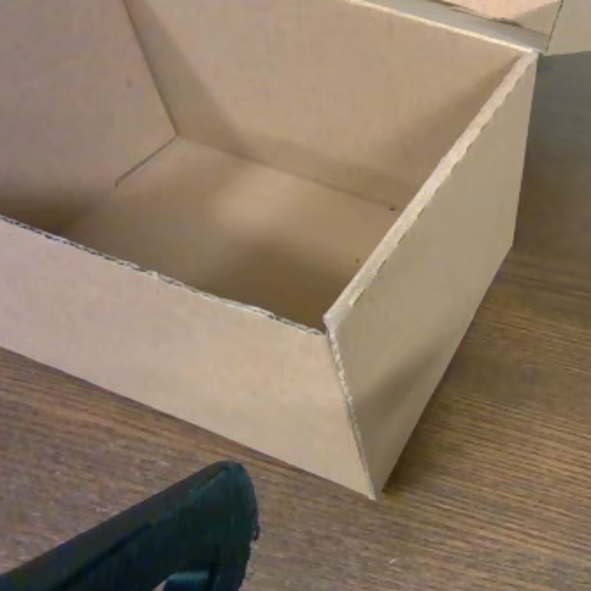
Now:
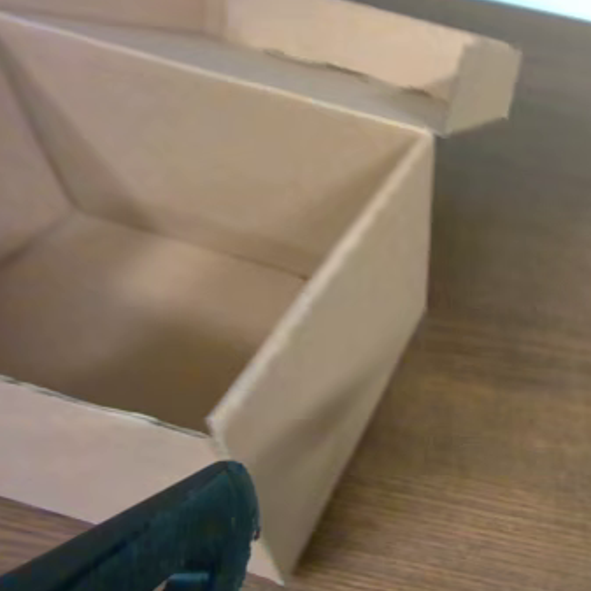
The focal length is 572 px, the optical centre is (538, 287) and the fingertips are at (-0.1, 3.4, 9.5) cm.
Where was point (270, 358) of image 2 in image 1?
[381, 262]
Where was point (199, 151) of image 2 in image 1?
[297, 74]
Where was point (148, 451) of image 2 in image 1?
[264, 347]
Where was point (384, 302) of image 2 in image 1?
[482, 223]
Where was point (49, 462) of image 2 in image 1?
[168, 359]
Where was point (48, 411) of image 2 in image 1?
[171, 301]
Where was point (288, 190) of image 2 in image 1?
[383, 115]
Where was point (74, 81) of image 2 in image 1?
[181, 1]
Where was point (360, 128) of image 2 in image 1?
[461, 48]
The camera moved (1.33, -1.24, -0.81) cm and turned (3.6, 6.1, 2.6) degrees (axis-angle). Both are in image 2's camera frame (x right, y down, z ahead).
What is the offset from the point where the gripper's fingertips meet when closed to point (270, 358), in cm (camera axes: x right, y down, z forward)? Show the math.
Match in image 1: (381, 262)
Lens distortion: small
Without the rotation = (381, 262) rotated by (-3.6, -6.1, -2.6) degrees = (313, 307)
Disparity in y = 307 - 358 = -51 px
Pixels from centre = 307 - 287 = 20 px
Depth = (focal length × move down - pixels from centre × move ahead) / disparity = (572 × (-1.24) - 20 × (-0.81)) / (-51) = (-709.28 - (-16.2)) / (-51) = -693.08 / (-51) = 13.6 cm
Right of the camera = (x - centre x) × depth / focal length = (270 - 538) × 13.6 / 572 = -6.4 cm
Down from the camera = (y - centre y) × depth / focal length = (358 - 287) × 13.6 / 572 = 1.7 cm
Offset = (right, down, depth) - fingertips = (-6.4, 1.7, 13.6) - (-0.1, 3.4, 9.5) = (-6.3, -1.7, 4.1) cm
Between the fingers? no
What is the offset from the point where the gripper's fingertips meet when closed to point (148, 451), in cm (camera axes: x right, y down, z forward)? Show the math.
Match in image 1: (264, 347)
Lens distortion: small
Without the rotation = (264, 347) rotated by (-3.6, -6.1, -2.6) degrees = (186, 403)
Disparity in y = 403 - 451 = -48 px
Pixels from centre = 403 - 287 = 116 px
Depth = (focal length × move down - pixels from centre × move ahead) / disparity = (572 × (-1.24) - 116 × (-0.81)) / (-48) = (-709.28 - (-93.96)) / (-48) = -615.32 / (-48) = 12.8 cm
Right of the camera ≈ -8.9 cm
Down from the camera ≈ 3.7 cm
Offset = (right, down, depth) - fingertips = (-8.9, 3.7, 12.8) - (-0.1, 3.4, 9.5) = (-8.8, 0.3, 3.3) cm
Between the fingers? no
